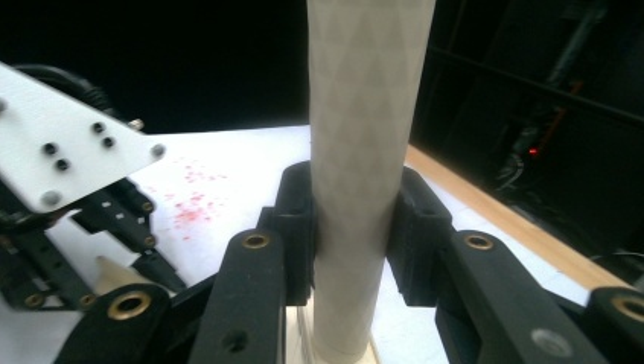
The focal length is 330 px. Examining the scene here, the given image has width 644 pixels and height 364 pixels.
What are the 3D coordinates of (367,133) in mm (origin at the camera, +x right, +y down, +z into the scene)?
(10, -11, 72)

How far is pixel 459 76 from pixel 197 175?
1191 millimetres

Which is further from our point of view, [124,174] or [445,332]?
[124,174]

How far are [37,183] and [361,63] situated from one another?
127mm

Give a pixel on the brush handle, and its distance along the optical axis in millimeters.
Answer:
(364, 151), 74 millimeters

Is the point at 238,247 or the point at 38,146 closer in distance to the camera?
the point at 238,247

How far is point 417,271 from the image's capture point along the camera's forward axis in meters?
0.080

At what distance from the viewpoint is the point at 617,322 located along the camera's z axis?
5.7cm

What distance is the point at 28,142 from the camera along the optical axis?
119 mm

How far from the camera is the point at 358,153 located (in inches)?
2.94

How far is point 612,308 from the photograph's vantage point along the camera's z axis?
0.059 meters

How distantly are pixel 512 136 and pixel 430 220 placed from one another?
1846mm

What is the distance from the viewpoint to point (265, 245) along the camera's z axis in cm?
7.1

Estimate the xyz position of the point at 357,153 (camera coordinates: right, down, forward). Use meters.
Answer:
(0.008, -0.007, 0.075)

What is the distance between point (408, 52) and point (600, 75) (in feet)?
6.516

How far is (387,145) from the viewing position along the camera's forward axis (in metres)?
0.075

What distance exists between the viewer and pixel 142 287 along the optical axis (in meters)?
0.063

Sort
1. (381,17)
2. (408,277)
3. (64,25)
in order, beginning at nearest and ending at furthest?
1. (381,17)
2. (408,277)
3. (64,25)
